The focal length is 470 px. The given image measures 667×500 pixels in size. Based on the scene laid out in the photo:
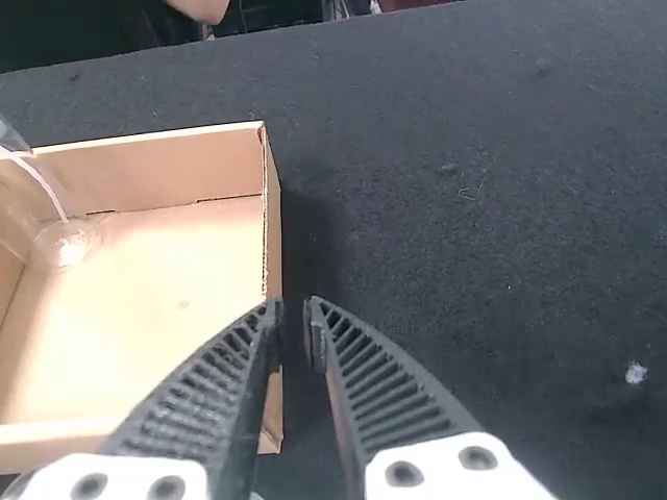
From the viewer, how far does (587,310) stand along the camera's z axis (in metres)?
0.218

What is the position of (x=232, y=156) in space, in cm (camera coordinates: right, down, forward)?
(-5.1, -4.7, 25.7)

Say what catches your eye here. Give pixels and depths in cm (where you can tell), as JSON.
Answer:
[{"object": "box", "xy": [266, 218]}, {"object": "bottle", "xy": [59, 242], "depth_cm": 27.9}]

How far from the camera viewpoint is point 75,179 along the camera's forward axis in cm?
26.9

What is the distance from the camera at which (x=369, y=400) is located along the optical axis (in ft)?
0.316

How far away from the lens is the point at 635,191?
252 mm

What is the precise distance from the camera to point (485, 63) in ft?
1.076

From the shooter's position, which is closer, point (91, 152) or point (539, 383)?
point (539, 383)

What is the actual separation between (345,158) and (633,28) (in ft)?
0.748

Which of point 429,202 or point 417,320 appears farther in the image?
point 429,202

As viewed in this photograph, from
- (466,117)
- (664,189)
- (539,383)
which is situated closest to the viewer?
(539,383)

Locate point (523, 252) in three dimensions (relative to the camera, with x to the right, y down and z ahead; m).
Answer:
(0.099, 0.004, 0.240)

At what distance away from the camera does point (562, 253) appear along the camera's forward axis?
9.31 inches

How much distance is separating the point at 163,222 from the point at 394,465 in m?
0.235

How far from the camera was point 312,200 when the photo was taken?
0.277 meters

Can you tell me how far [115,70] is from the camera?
38.1cm

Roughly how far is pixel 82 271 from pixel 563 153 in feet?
0.923

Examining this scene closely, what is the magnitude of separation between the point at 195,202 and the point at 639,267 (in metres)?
0.239
